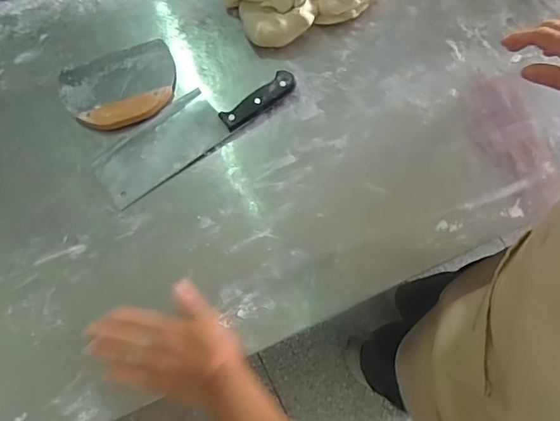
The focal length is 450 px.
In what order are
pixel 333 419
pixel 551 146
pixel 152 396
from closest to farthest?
pixel 152 396, pixel 551 146, pixel 333 419

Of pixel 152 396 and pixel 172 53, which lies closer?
pixel 152 396

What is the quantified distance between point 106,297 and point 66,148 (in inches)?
8.09

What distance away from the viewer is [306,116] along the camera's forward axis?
1.974 feet

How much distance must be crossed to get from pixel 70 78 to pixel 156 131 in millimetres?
144

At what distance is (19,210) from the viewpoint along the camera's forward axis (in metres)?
0.582

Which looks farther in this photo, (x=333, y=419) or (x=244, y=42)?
(x=333, y=419)

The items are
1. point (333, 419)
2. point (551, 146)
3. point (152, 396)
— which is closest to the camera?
point (152, 396)

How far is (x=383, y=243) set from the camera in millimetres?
564

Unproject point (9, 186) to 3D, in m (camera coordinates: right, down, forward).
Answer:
(-0.351, -0.032, 0.589)

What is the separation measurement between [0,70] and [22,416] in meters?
0.452

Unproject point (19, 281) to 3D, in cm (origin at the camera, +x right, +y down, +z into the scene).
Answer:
(-32.7, 8.8, 56.8)

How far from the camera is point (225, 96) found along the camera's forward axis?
0.603 metres

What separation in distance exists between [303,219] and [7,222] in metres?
0.377

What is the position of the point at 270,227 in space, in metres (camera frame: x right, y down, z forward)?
(-0.012, 0.022, 0.571)

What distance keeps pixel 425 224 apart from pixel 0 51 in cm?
62.2

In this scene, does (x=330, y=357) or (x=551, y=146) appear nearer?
(x=551, y=146)

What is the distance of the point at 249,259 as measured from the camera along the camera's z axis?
56.3cm

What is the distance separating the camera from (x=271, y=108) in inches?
23.65

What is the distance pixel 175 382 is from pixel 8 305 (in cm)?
24.1

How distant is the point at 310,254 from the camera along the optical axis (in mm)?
562

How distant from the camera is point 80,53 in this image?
2.046ft

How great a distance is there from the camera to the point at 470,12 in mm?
622
